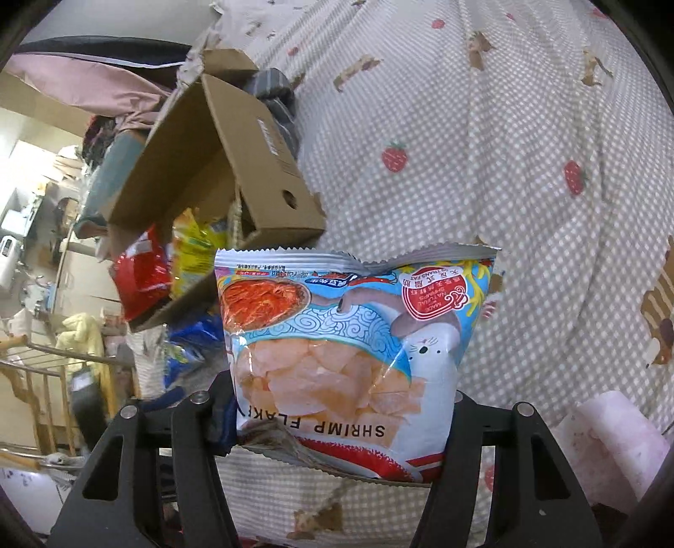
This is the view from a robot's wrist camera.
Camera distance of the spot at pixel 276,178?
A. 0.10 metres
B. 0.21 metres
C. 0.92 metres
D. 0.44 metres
B.

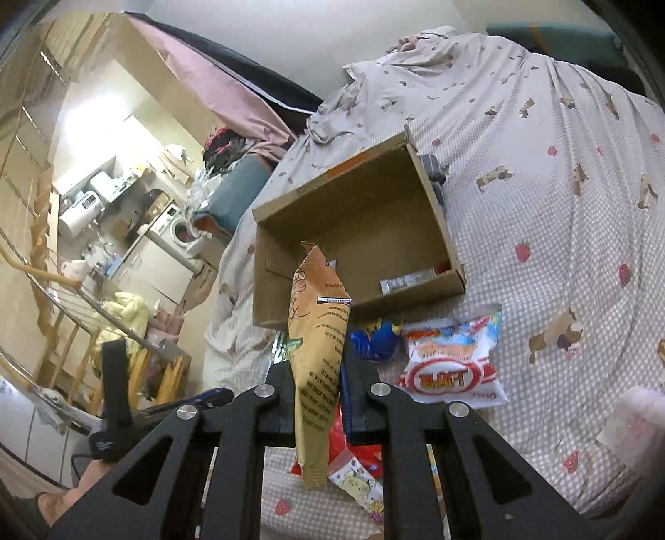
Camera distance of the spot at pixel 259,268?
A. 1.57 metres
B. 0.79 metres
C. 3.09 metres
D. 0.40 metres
D.

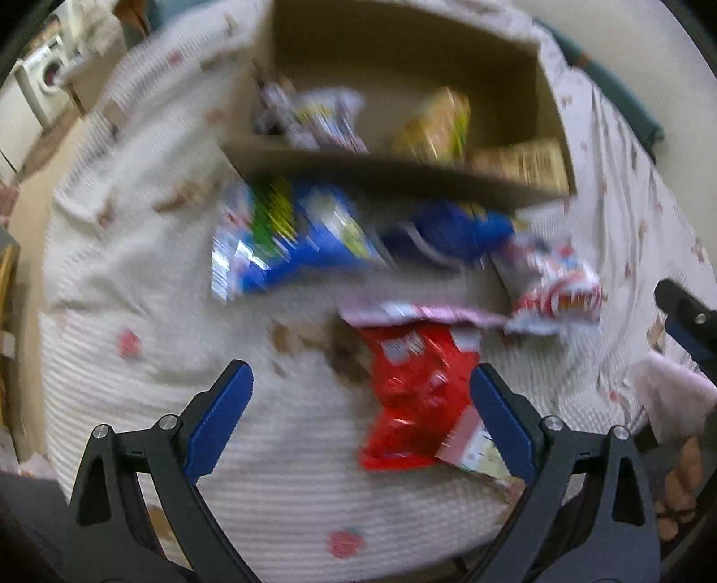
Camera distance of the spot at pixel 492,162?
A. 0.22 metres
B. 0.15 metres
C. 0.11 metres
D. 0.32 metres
A.

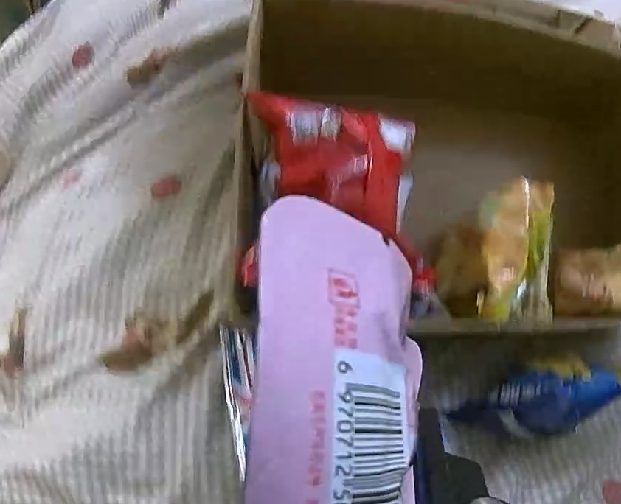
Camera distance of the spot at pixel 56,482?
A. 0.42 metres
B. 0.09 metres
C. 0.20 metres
C.

